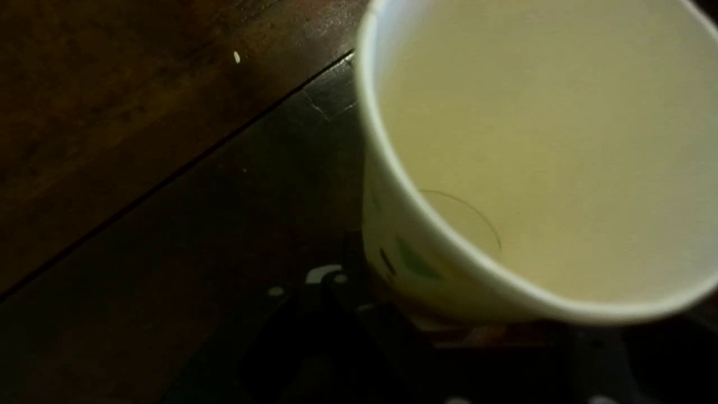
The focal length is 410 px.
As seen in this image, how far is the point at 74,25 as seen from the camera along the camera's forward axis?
0.276 m

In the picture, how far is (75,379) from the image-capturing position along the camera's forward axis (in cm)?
24.4

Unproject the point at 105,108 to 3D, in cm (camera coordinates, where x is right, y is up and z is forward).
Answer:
(-16.7, 6.3, 26.9)

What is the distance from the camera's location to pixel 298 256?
286 millimetres

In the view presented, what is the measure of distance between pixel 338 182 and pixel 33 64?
0.210m

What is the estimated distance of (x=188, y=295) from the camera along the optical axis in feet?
0.867

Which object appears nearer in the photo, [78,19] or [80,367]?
[80,367]

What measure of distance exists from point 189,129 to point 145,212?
0.062 metres

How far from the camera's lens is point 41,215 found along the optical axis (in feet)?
0.818

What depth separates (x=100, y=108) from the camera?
0.269 meters

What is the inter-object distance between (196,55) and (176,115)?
4.7 centimetres

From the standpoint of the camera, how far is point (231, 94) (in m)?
0.290

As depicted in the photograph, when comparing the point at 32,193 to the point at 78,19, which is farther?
the point at 78,19

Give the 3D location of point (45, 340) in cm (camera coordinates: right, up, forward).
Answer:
(-18.5, -8.0, 24.2)

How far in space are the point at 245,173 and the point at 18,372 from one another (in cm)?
17.3

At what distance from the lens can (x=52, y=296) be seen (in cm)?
24.5
